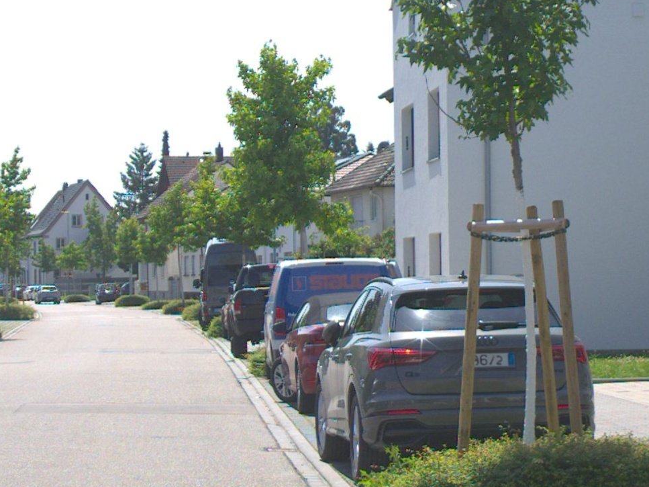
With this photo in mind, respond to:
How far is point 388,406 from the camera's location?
1697 centimetres

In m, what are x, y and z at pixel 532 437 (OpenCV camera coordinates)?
(1.27, 1.18, 14.06)

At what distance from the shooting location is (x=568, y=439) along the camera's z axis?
1532 centimetres

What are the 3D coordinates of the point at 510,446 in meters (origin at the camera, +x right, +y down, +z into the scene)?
(1.31, 1.43, 16.32)

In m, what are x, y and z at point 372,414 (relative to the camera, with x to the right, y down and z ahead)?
(0.37, 1.33, 17.98)

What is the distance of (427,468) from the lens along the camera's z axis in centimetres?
1490

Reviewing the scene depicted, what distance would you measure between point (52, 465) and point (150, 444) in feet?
9.56

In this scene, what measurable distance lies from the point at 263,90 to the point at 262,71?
354 millimetres

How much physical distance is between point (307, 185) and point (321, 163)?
0.96 metres

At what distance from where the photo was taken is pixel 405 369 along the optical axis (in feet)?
56.0

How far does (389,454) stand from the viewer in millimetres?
17284

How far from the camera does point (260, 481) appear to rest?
61.2 feet

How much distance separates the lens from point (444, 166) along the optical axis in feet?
157

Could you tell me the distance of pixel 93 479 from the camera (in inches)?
730

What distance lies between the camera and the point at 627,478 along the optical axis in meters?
13.5

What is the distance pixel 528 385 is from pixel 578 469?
11.0 ft
